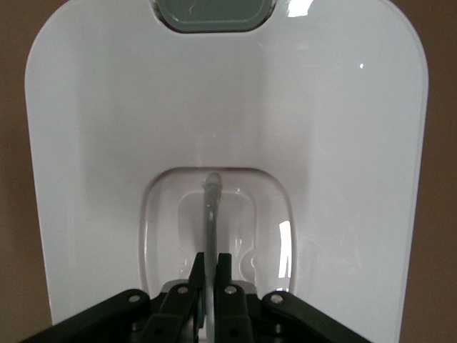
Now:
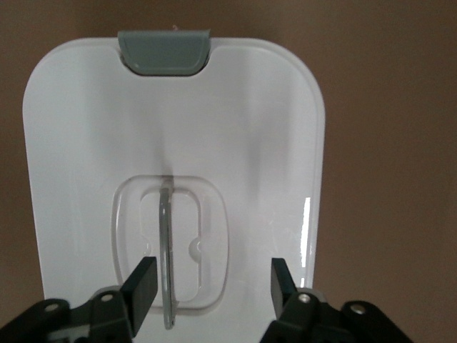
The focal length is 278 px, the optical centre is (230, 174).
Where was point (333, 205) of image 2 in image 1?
hidden
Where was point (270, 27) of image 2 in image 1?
hidden
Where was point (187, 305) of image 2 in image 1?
hidden
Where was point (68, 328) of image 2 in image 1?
on the gripper
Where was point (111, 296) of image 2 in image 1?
on the gripper
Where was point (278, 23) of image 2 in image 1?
hidden
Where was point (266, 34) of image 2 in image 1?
hidden
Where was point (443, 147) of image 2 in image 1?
out of view
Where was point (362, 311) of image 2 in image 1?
on the gripper
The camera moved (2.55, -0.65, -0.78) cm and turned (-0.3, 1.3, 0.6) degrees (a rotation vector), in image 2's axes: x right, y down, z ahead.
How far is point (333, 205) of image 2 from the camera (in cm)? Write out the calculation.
Match in image 1: hidden, so can't triangulate
Depth by eye ≈ 36.8 cm
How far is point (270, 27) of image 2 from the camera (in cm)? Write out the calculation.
Match in image 1: hidden, so can't triangulate
Depth by eye ≈ 33.2 cm
